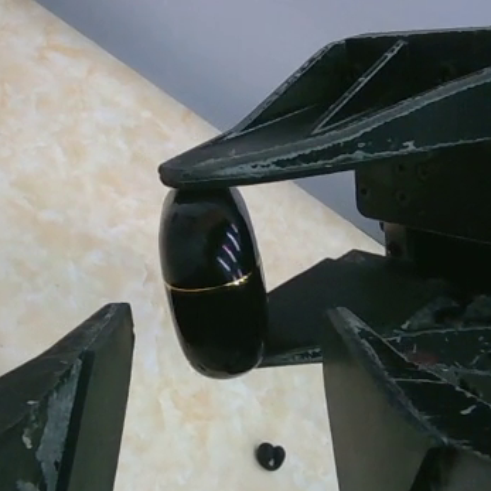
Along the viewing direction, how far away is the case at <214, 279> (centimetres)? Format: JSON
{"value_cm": 13.7}
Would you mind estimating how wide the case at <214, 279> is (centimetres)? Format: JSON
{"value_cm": 2.2}
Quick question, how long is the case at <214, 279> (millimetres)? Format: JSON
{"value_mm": 45}
